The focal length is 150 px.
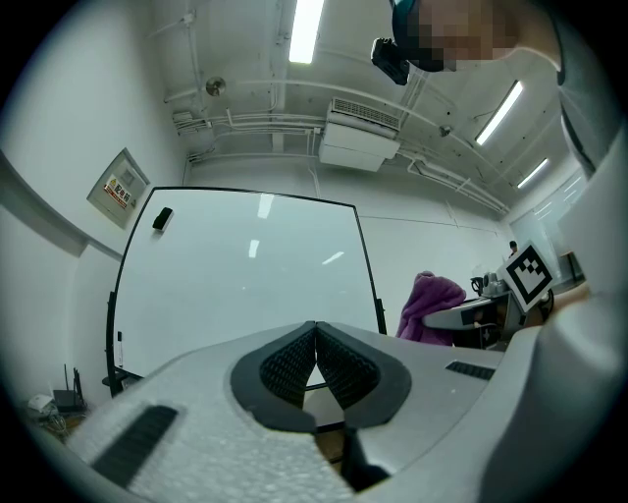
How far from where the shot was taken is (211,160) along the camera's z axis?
168.3 centimetres

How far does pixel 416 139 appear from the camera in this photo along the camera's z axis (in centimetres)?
195.7

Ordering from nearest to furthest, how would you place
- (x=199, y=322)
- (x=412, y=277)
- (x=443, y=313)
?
(x=443, y=313)
(x=199, y=322)
(x=412, y=277)

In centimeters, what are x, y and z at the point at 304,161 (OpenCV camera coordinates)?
(-9.5, -123.2, 193.8)

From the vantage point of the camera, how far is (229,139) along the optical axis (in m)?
1.558

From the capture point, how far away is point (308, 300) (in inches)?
22.76

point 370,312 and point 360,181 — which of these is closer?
point 370,312

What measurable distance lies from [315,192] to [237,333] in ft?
5.419

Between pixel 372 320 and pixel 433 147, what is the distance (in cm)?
337.9

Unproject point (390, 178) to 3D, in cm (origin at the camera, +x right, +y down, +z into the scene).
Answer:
(129.5, -115.3, 215.4)

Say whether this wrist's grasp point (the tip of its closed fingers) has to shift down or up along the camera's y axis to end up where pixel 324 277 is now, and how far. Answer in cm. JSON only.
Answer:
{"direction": "down", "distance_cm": 7.5}

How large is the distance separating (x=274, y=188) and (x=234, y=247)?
4.315 ft

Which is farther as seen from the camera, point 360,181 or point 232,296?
point 360,181

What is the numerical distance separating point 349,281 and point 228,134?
6.979 ft

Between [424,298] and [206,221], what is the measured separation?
30.39 inches

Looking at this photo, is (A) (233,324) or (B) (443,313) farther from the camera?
(A) (233,324)

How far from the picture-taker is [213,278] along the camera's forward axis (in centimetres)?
50.1

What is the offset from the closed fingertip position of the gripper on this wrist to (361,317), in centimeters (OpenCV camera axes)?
(21.5, 25.6, 49.7)

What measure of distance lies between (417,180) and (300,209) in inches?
109.71

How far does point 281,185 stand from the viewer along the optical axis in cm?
170.8

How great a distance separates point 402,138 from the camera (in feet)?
6.067

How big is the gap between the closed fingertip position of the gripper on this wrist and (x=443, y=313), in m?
0.174

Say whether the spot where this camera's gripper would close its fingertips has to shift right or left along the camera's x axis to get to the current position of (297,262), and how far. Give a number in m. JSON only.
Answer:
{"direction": "left", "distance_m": 0.066}

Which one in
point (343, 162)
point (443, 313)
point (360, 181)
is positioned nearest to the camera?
point (443, 313)

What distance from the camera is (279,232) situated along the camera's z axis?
2.190ft

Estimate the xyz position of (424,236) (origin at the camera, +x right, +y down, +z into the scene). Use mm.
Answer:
(1564, -165, 1768)

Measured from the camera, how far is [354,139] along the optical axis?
147.4 centimetres
